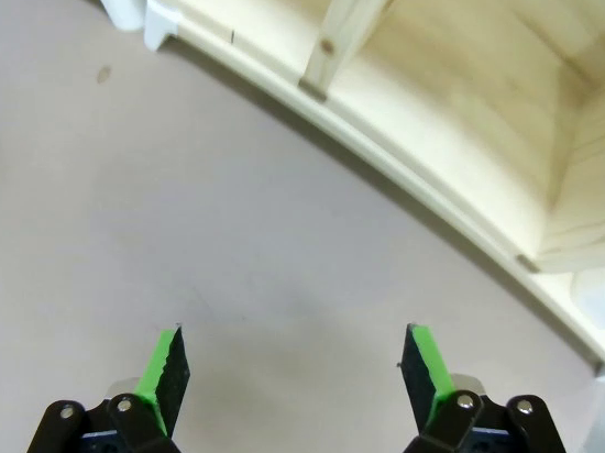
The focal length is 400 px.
Kindly provide the distance between the spot at (474, 301) and the spot at (573, 446).
A: 22 cm
B: 33 cm
A: 22 cm
What's the distance to the spot at (598, 90) from the camera position?
A: 50 cm
B: 27 cm
C: 93 cm
D: 14 cm
B: 27 cm
From where this photo was taken, how far away is the spot at (578, 130)?
A: 14 cm
B: 19 cm
C: 27 cm
D: 39 cm
C: 27 cm
Which has the larger distance to the camera, the spot at (573, 446) or the spot at (211, 326)?
A: the spot at (573, 446)
B: the spot at (211, 326)
A: the spot at (573, 446)
